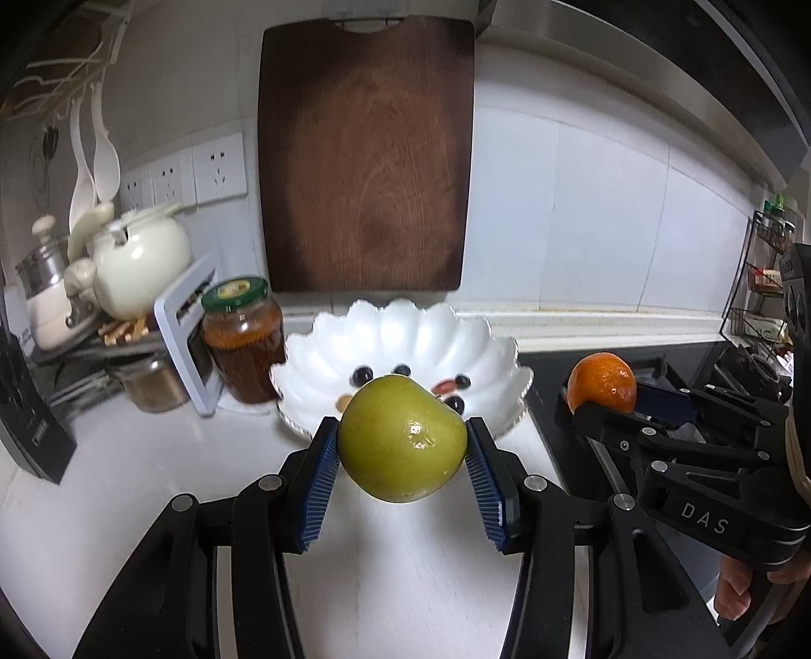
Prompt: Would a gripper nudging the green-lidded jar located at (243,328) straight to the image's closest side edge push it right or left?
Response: left

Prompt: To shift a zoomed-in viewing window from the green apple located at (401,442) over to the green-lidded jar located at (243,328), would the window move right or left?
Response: left

